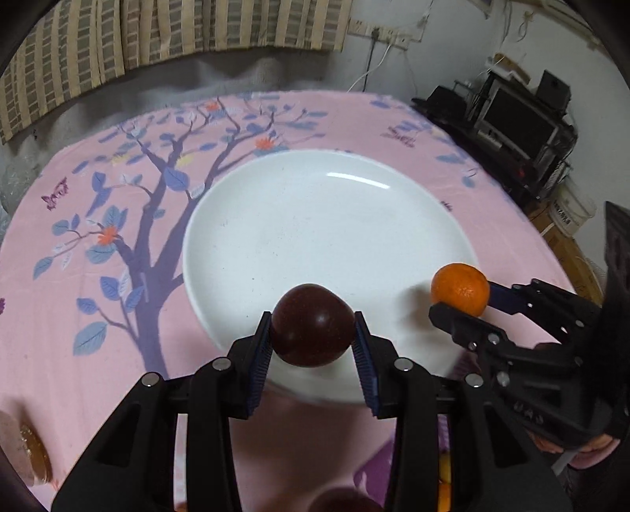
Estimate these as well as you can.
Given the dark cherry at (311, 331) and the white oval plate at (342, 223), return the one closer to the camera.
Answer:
dark cherry
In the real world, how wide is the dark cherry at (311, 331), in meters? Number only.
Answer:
0.037
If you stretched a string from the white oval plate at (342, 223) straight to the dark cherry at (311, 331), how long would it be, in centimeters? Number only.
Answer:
15.6
